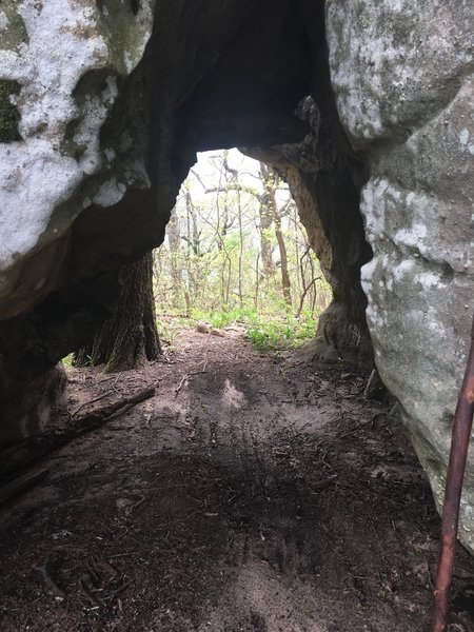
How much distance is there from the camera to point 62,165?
219 cm

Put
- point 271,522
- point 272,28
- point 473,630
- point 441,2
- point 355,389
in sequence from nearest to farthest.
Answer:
point 441,2, point 473,630, point 271,522, point 272,28, point 355,389

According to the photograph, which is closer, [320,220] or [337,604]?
[337,604]

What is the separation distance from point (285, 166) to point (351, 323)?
10.2 ft

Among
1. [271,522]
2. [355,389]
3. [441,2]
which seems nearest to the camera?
[441,2]

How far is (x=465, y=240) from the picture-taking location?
2020mm

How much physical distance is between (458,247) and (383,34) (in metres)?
1.18

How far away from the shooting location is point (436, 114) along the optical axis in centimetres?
211

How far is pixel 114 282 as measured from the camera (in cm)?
480

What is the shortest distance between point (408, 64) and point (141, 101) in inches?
68.2

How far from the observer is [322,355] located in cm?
747

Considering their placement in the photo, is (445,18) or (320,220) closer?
(445,18)

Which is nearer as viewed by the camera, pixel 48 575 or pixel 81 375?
pixel 48 575

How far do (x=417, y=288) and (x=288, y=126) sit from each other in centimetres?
419

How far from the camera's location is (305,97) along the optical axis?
5840 millimetres

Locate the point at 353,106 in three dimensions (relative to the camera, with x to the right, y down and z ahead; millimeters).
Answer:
(677, -1216, 2580)

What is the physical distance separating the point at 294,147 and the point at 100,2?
5.37m

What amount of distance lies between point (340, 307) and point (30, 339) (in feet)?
16.4

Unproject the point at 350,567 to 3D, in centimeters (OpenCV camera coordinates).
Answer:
(75, 167, 296)

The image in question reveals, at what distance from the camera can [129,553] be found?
9.80 feet

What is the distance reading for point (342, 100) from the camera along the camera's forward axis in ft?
8.80

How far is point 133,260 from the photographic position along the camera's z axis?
15.0 feet

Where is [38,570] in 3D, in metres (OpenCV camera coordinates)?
(-1.25, 1.60, 2.79)
